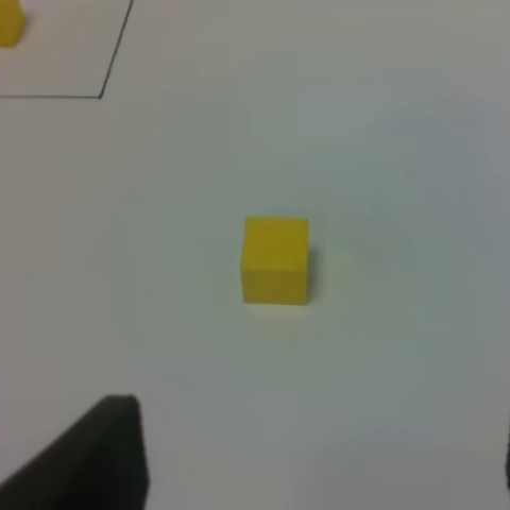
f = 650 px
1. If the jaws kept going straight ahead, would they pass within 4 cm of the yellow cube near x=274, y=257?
no
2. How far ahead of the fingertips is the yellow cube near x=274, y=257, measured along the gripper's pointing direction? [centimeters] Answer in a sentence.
Along the gripper's pointing direction, the yellow cube near x=274, y=257 lies ahead of the fingertips by 25.4 cm.
